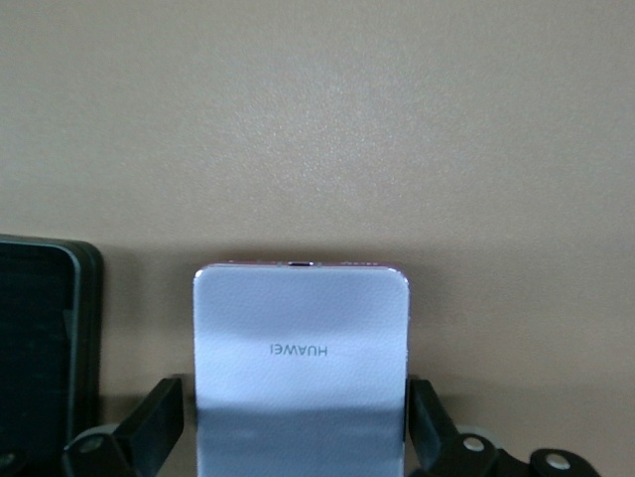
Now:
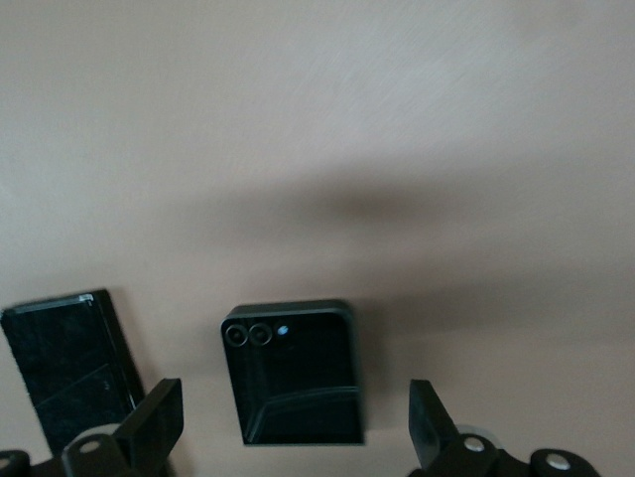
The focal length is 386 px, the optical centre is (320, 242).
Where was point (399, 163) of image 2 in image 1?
[202, 65]
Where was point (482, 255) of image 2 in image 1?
[295, 216]
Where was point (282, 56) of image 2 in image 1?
out of view
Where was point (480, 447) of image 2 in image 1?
on the gripper
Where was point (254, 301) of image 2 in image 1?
out of view
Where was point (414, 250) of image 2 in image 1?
[205, 192]
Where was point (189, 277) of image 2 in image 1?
out of view
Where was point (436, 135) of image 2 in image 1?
[255, 38]
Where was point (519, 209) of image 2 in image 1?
[348, 160]
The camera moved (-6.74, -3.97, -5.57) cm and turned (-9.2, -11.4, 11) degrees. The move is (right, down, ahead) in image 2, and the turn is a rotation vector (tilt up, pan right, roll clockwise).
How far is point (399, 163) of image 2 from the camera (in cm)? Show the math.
In image 1: (202, 65)
Lens distortion: small
Corrected for the turn = (202, 65) rotated by (9.2, 11.4, -11) degrees = (237, 15)
Parallax in x = 237 − 399 = -162 px
Pixels from centre = 237 − 320 = -83 px
Depth = (focal length × move right − pixels from centre × move ahead) ÷ parallax = (386 × (-6.74) − (-83) × (-5.57)) ÷ (-162) = (-2601.64 − 462.31) ÷ (-162) = -3063.95 ÷ (-162) = 18.9 cm
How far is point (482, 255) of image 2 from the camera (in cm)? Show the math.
In image 1: (295, 216)
Lens distortion: small
Corrected for the turn = (295, 216) rotated by (9.2, 11.4, -11) degrees = (361, 150)
Parallax in x = 361 − 482 = -121 px
Pixels from centre = 361 − 320 = 41 px
Depth = (focal length × move right − pixels from centre × move ahead) ÷ parallax = (386 × (-6.74) − 41 × (-5.57)) ÷ (-121) = (-2601.64 − (-228.37)) ÷ (-121) = -2373.27 ÷ (-121) = 19.6 cm
